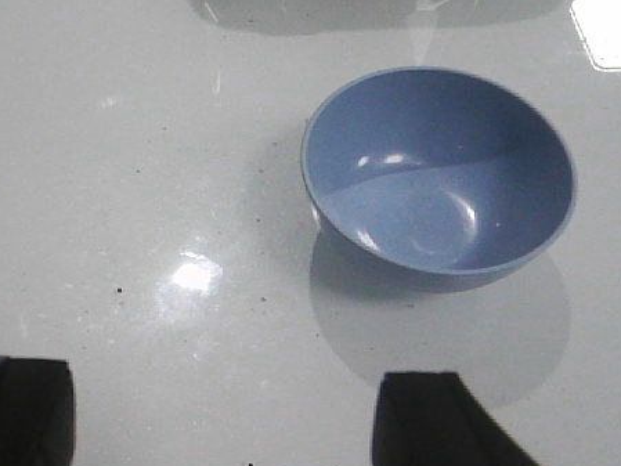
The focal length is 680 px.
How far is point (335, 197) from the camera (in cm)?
38.6
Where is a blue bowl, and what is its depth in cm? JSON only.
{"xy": [441, 179], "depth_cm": 39.4}
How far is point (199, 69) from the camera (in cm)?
45.1
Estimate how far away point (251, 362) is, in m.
0.341
